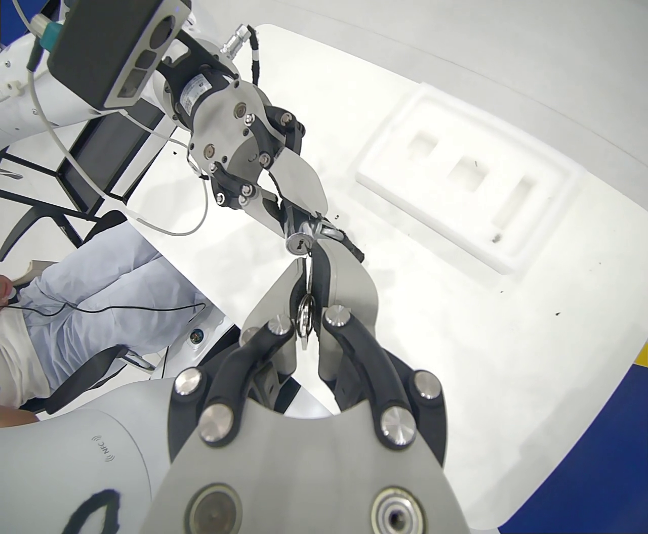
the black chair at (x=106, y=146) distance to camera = 36.0in
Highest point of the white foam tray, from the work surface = 1.4in
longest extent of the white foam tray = 12.9in
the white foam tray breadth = 8.7in
